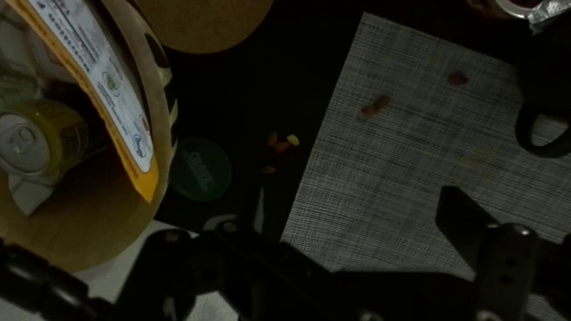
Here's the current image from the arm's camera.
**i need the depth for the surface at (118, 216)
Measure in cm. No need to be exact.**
29 cm.

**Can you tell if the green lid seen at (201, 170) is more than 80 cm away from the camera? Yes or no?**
No.

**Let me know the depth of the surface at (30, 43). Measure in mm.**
280 mm.

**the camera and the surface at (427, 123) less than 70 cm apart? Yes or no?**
Yes.

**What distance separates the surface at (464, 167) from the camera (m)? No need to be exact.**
0.38 m.

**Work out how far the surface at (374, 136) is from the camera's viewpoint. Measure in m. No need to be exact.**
0.38 m.

